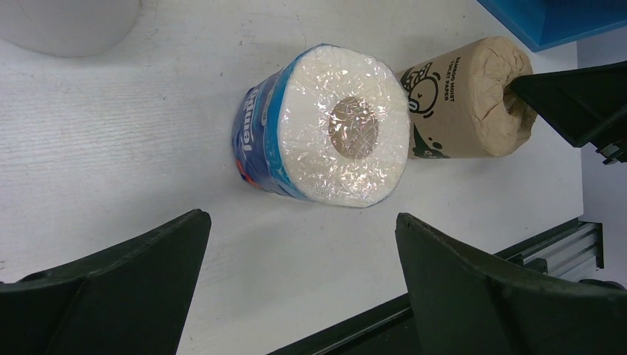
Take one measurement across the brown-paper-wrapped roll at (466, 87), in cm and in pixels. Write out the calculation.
Real size ≈ 9.7 cm
Edges: (460, 48), (477, 157)
Size in pixels = √((477 - 460)² + (157 - 48)²) = 110 px
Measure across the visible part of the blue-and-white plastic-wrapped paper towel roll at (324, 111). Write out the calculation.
Real size ≈ 9.7 cm
Edges: (311, 200), (335, 47)
Size in pixels = √((335 - 311)² + (200 - 47)²) = 155 px
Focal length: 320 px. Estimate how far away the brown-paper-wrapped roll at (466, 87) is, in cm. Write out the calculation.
Distance = focal length × real size / size in pixels = 320 × 9.7 / 110 = 28.2 cm
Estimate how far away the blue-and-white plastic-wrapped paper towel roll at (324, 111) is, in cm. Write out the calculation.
Distance = focal length × real size / size in pixels = 320 × 9.7 / 155 = 20.0 cm
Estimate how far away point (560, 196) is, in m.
0.562
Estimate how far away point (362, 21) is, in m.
0.345
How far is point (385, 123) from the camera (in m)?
0.219
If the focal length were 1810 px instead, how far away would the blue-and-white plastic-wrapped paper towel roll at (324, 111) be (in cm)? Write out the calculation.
Distance = focal length × real size / size in pixels = 1810 × 9.7 / 155 = 113.3 cm
